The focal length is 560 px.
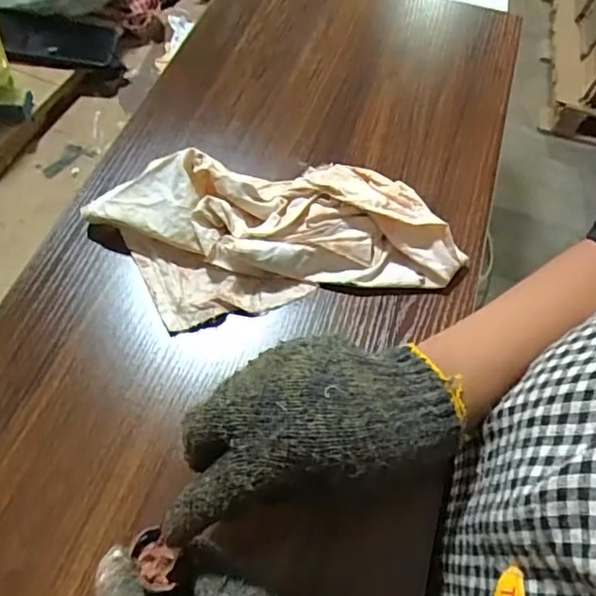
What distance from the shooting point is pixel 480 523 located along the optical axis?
0.899ft

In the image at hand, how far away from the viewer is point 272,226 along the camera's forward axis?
0.41 metres

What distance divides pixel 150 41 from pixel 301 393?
81.4cm

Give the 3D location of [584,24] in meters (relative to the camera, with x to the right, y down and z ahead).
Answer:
(1.233, -1.176, 2.419)

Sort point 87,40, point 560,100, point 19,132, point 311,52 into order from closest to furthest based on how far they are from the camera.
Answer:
point 311,52 → point 19,132 → point 87,40 → point 560,100

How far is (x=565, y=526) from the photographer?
209 mm

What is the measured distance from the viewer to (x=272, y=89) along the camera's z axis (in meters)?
0.54

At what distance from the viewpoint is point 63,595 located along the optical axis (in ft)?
1.00

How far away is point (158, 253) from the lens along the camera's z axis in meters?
0.42

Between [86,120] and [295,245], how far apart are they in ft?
1.72

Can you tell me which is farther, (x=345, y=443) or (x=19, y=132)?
(x=19, y=132)

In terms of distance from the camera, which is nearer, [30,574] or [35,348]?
[30,574]

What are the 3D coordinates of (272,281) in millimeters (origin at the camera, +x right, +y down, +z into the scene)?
(-19, -12, 414)

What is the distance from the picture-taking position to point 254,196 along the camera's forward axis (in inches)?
16.51

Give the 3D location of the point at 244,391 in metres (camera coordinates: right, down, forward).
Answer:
(-0.026, 0.045, 0.271)

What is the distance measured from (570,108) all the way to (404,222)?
2124 millimetres

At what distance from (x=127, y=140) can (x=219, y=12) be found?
0.717 ft

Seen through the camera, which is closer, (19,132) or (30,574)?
(30,574)

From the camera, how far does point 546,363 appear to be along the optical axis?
27.7 cm

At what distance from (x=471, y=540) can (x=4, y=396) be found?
29.3cm

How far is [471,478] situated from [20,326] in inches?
12.23

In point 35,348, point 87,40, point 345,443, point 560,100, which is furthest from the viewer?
point 560,100

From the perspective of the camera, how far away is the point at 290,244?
0.41 metres
